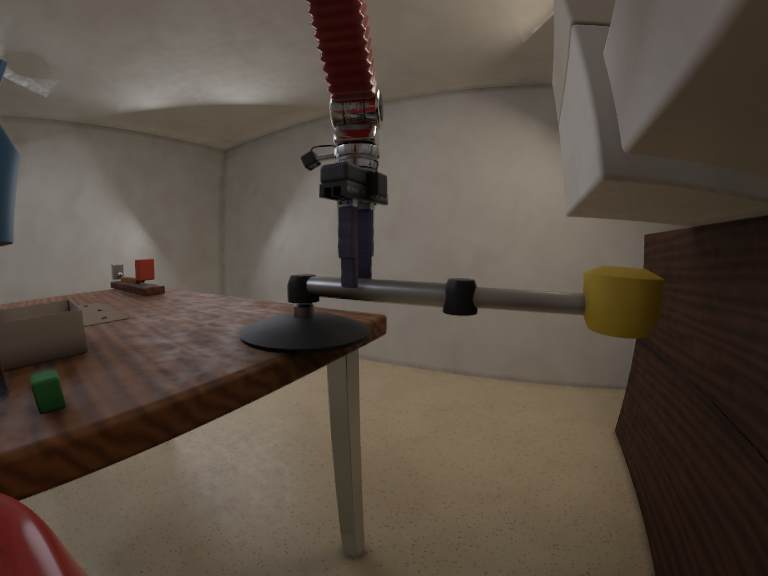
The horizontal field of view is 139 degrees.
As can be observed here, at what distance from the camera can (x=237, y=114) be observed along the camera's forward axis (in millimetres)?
2403

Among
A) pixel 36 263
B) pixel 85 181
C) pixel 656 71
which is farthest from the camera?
pixel 85 181

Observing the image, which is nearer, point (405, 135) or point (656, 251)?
point (656, 251)

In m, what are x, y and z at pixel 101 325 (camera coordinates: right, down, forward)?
(-0.622, 0.083, 0.495)

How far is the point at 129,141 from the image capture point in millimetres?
2193

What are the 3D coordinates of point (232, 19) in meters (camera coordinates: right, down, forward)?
(-0.820, -1.453, 1.128)

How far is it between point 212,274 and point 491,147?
325.4 centimetres

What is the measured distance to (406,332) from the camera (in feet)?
8.276

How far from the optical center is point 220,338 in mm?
485

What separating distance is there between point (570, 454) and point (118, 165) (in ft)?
13.599

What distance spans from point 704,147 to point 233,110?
3075 mm

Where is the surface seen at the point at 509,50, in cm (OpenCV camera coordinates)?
(78.3, -148.3, 147.1)

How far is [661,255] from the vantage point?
0.990m

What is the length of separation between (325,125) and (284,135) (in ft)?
1.748

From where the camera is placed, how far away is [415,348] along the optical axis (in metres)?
2.502

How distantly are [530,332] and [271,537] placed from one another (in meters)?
2.009

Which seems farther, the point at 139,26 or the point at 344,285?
the point at 139,26

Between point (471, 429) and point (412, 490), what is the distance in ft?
1.925

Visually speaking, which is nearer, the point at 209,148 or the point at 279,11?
the point at 279,11

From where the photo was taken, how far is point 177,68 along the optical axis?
1.455 metres

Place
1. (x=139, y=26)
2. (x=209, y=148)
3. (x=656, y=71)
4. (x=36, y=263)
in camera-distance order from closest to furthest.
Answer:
1. (x=656, y=71)
2. (x=139, y=26)
3. (x=36, y=263)
4. (x=209, y=148)

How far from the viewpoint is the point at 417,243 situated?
2.405m

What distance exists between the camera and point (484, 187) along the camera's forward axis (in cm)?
213.1
